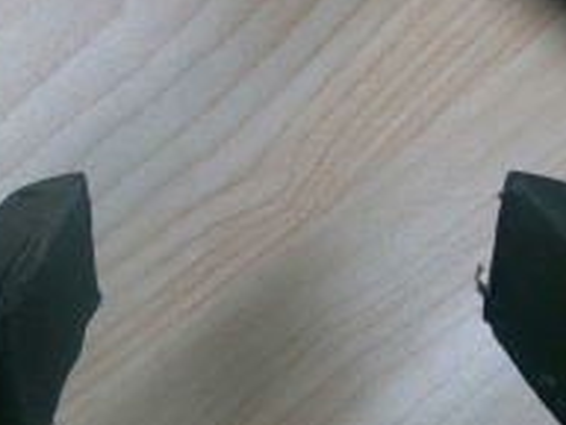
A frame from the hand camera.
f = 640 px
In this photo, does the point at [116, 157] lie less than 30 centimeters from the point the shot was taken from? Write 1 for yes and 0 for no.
1

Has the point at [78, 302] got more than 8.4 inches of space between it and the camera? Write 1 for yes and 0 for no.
0

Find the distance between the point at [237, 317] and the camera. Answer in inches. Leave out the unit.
5.9

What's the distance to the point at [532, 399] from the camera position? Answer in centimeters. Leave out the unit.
15.4

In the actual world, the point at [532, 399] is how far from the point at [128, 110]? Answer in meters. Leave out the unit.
0.120

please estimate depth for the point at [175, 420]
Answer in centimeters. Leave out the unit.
14.5

